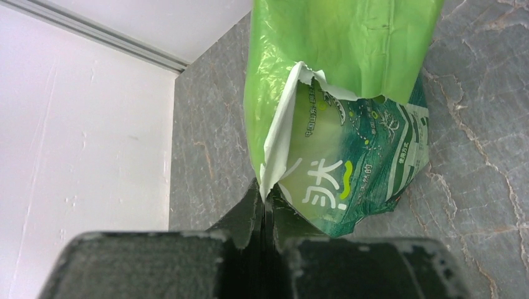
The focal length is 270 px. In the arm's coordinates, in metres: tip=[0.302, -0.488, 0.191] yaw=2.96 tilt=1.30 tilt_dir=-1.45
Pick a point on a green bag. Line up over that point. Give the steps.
Green bag: pixel (337, 127)
Spot straight below the gripper: (394, 203)
Offset right in the image: about 0.034 m (measured parallel to the ground, though from here the point appears left of the landing spot)
Offset up in the image: about 0.031 m
Image right, in the arm's axes = (cos(yaw), sin(yaw)) = (cos(2.96), sin(2.96)) = (-0.984, 0.181)
Image up, in the arm's axes = (-sin(yaw), cos(yaw)) = (-0.181, -0.984)
Move = offset right * image right + offset up * image up = 0.034 * (-0.984, 0.181) + 0.031 * (-0.181, -0.984) = (-0.039, -0.024) m
New position = tip + move = (0.302, -0.488) + (-0.039, -0.024) = (0.263, -0.512) m
Distance to move = sqrt((-0.039)^2 + (-0.024)^2) = 0.046 m
Lined up before moving (within 0.02 m)? 0.046 >= 0.02, so no
